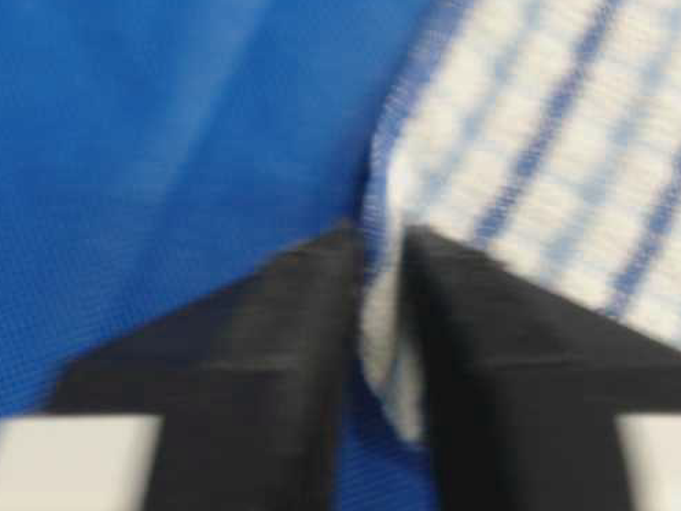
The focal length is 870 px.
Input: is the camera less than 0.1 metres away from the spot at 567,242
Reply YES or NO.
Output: NO
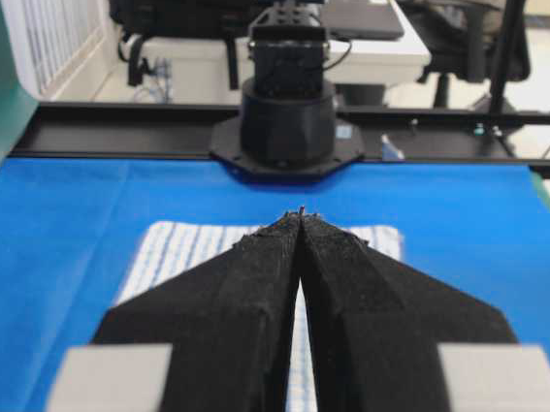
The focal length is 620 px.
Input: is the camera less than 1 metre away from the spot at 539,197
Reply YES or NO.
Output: YES
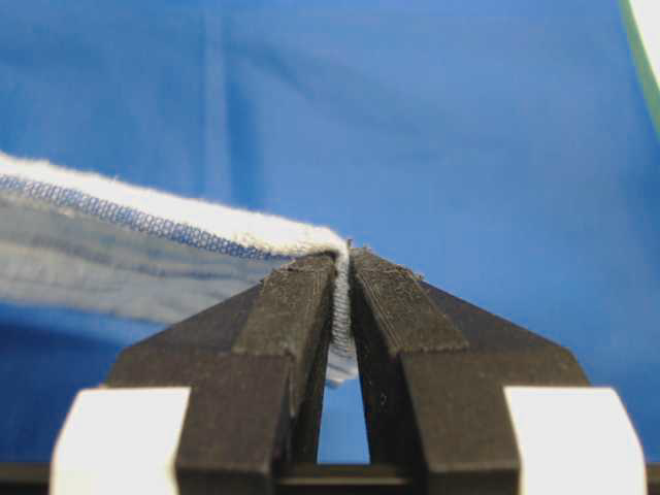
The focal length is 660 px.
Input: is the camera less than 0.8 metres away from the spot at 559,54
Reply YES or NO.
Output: YES
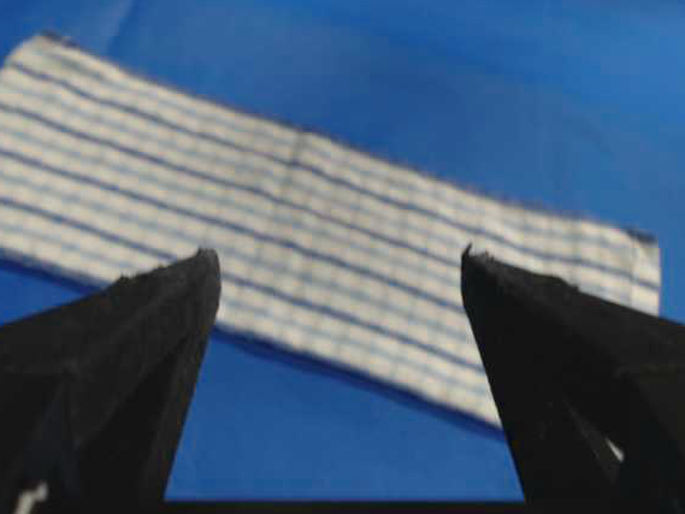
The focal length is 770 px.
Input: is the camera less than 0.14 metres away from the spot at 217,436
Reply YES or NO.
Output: NO
